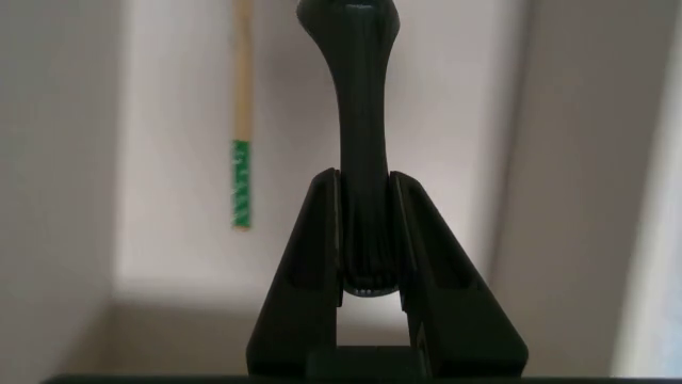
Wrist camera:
Tell me the distance from the camera to the spot at pixel (x=141, y=339).
approximately 0.323 meters
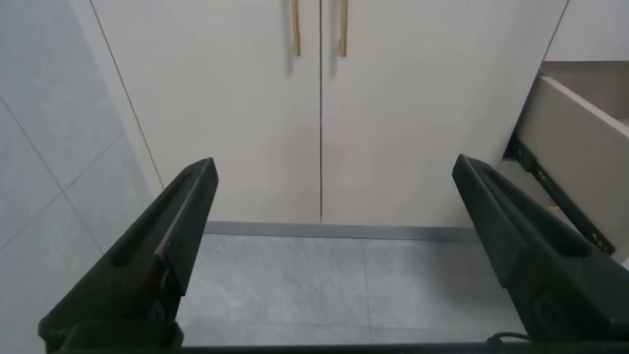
Tell me the distance from the camera to the spot at pixel (x=266, y=241).
approximately 0.995 meters
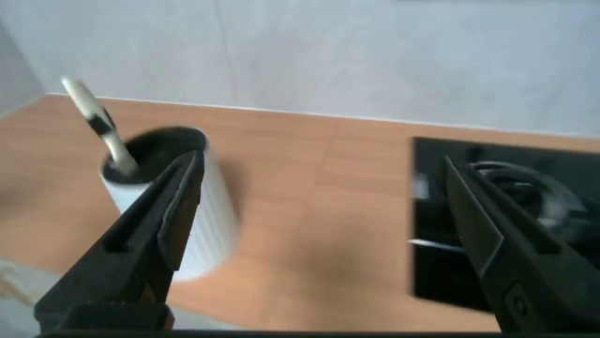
Tell me the distance from the camera to the hob near (x=561, y=205).
approximately 0.549 meters
